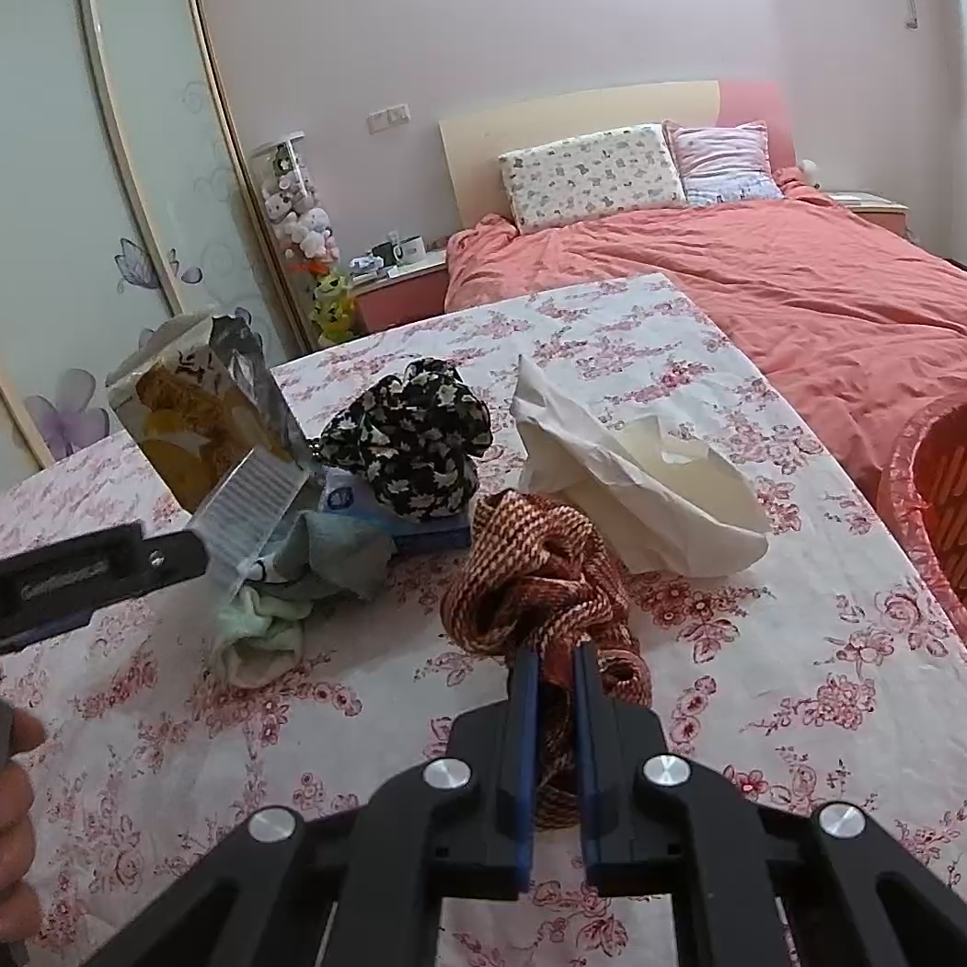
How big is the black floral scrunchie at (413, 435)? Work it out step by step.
Physical size ≈ 5.8 cm
Opposite edges: (375, 494), (459, 378)
Apparent size = sqrt((459 - 375)^2 + (494 - 378)^2) = 143 px
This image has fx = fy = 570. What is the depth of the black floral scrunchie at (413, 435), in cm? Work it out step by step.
Distance = focal length * physical size / apparent size = 570 * 5.8 / 143 = 23.1 cm
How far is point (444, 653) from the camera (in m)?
0.205
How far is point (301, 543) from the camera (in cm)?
20.9
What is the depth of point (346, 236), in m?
2.145
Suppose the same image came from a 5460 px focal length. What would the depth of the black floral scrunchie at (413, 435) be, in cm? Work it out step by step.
Distance = focal length * physical size / apparent size = 5460 * 5.8 / 143 = 221.5 cm
